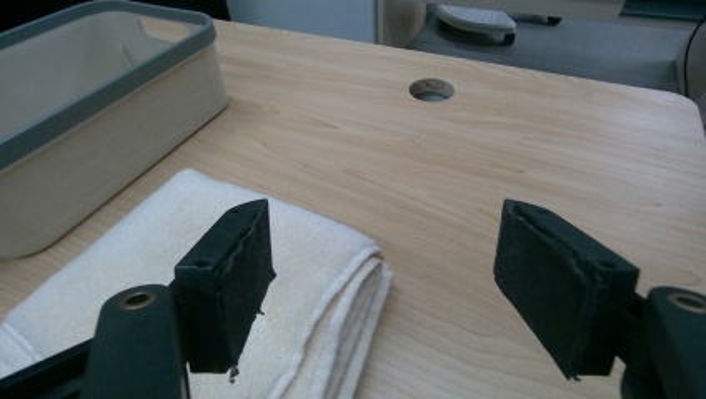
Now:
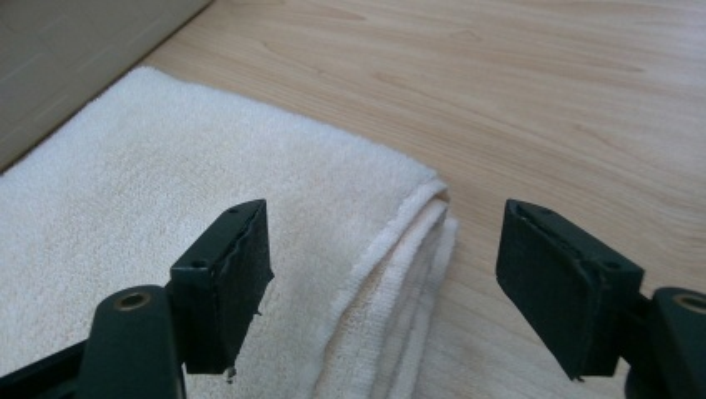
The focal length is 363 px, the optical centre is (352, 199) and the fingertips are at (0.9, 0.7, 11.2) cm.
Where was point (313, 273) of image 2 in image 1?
[299, 300]
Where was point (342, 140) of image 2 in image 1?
[318, 221]
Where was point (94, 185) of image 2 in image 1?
[162, 247]
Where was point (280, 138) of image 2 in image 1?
[280, 220]
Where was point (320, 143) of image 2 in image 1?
[305, 223]
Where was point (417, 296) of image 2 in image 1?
[363, 318]
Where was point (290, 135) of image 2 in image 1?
[286, 218]
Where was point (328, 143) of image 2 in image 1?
[310, 223]
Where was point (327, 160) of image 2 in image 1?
[309, 233]
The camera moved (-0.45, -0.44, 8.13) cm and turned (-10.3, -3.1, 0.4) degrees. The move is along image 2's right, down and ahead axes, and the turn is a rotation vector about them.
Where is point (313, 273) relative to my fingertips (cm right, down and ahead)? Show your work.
Same point in image 1: (299, 300)
Lens distortion: small
Without the rotation = (299, 300) rotated by (10.3, 3.1, -0.4) degrees = (321, 232)
Shift in y = 232 − 273 = -41 px
Pixels from centre = 232 − 199 = 33 px
Depth = (focal length × move down − pixels from centre × move ahead) ÷ shift = (363 × (-0.44) − 33 × 8.13) ÷ (-41) = (-159.72 − 268.29) ÷ (-41) = -428.01 ÷ (-41) = 10.4 cm
Right of the camera = (x − centre x) × depth ÷ focal length = (313 − 352) × 10.4 ÷ 363 = -1.1 cm
Down from the camera = (y − centre y) × depth ÷ focal length = (273 − 199) × 10.4 ÷ 363 = 2.1 cm
Offset = (right, down, depth) − fingertips = (-1.1, 2.1, 10.4) − (0.9, 0.7, 11.2) = (-2.0, 1.4, -0.8) cm
Between the fingers? maybe
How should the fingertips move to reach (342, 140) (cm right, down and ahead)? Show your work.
Same point in image 1: (318, 221)
Lens distortion: small
Without the rotation = (318, 221) rotated by (10.3, 3.1, -0.4) degrees = (338, 156)
Shift in y = 156 − 140 = 16 px
Pixels from centre = 156 − 199 = -43 px
Depth = (focal length × move down − pixels from centre × move ahead) ÷ shift = (363 × (-0.44) − (-43) × 8.13) ÷ 16 = (-159.72 − (-349.59)) ÷ 16 = 189.87 ÷ 16 = 11.9 cm
Right of the camera = (x − centre x) × depth ÷ focal length = (342 − 352) × 11.9 ÷ 363 = -0.3 cm
Down from the camera = (y − centre y) × depth ÷ focal length = (140 − 199) × 11.9 ÷ 363 = -1.9 cm
Offset = (right, down, depth) − fingertips = (-0.3, -1.9, 11.9) − (0.9, 0.7, 11.2) = (-1.2, -2.6, 0.7) cm
Between the fingers? no
